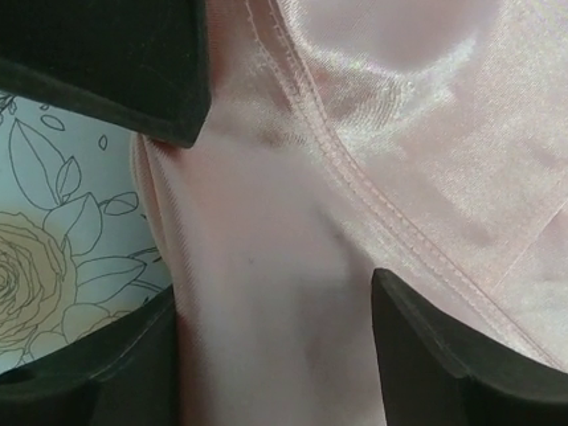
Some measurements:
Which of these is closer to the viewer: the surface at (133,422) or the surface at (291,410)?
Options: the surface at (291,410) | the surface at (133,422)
the surface at (133,422)
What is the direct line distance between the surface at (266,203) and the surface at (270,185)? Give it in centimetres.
0.5 cm
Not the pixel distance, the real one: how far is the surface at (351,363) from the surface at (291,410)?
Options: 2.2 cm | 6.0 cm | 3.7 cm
2.2 cm
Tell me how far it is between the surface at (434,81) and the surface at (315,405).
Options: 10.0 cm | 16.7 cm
10.0 cm
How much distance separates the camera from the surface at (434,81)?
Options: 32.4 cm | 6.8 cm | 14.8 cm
14.8 cm
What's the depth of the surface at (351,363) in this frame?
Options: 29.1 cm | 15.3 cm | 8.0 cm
15.3 cm
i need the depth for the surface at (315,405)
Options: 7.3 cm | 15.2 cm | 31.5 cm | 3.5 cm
15.2 cm
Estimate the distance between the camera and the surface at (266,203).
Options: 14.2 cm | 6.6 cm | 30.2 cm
14.2 cm
